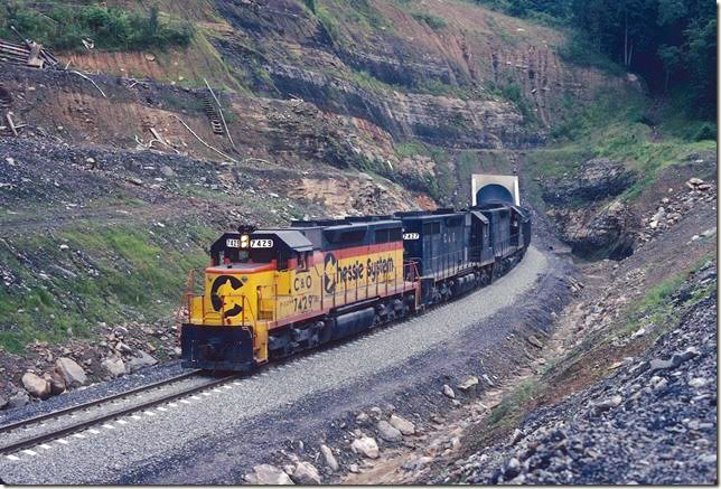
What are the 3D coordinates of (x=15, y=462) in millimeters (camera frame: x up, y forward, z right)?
(-2960, 11336, -4683)

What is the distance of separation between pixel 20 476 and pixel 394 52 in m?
56.1

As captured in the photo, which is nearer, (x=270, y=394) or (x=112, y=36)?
(x=270, y=394)

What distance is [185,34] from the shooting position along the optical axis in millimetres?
39156

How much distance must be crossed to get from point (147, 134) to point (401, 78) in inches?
1264

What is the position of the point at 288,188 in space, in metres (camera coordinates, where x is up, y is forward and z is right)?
(2.44, 36.38, -3.14)

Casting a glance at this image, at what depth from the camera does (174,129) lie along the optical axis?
115ft

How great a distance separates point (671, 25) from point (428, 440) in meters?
61.7

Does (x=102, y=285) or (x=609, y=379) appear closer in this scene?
(x=609, y=379)

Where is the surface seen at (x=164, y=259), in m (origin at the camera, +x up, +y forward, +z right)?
(-0.41, 23.83, -5.60)

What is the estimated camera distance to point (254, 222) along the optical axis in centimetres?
3006

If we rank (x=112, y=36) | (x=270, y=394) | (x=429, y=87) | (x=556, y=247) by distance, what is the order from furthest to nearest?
(x=429, y=87) > (x=556, y=247) > (x=112, y=36) > (x=270, y=394)

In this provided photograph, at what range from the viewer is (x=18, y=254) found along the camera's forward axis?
19.2 metres

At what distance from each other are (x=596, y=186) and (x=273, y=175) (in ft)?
89.6

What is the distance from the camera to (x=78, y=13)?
36906 mm

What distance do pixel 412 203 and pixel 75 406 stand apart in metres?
34.1

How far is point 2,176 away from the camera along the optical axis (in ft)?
79.2

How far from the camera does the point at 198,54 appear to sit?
39688 mm

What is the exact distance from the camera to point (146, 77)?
36406 mm

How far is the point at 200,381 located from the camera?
656 inches

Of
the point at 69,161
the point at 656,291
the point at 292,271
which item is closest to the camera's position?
the point at 292,271

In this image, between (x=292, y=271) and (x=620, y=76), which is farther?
(x=620, y=76)

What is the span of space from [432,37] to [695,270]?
5038cm
